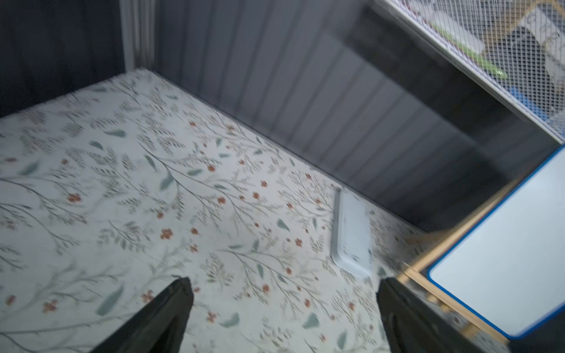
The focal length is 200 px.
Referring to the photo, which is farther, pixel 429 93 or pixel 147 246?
pixel 429 93

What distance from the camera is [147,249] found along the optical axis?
279 millimetres

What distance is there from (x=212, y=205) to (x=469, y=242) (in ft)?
1.54

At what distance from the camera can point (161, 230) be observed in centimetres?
30.1

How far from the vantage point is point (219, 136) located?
1.593 ft

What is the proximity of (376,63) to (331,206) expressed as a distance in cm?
32.3

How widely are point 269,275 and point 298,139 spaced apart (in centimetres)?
35.9

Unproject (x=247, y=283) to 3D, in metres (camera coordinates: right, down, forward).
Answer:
(-0.055, 0.158, 0.312)

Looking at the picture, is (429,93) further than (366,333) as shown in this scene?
Yes

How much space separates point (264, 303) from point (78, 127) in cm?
41.7

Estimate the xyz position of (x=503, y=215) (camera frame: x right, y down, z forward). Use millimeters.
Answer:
(375, 63, 336)

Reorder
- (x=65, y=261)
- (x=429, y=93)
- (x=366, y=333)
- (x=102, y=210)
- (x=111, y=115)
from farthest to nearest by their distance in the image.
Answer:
(x=429, y=93)
(x=111, y=115)
(x=366, y=333)
(x=102, y=210)
(x=65, y=261)

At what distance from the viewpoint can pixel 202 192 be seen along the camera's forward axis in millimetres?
373

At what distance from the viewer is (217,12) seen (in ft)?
1.43

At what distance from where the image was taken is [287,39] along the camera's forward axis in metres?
0.44

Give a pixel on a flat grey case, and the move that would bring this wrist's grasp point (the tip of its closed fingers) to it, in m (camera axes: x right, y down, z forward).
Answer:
[352, 235], offset (0.155, 0.074, 0.345)

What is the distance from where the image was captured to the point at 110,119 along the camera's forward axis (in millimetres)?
375

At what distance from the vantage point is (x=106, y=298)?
0.23 metres
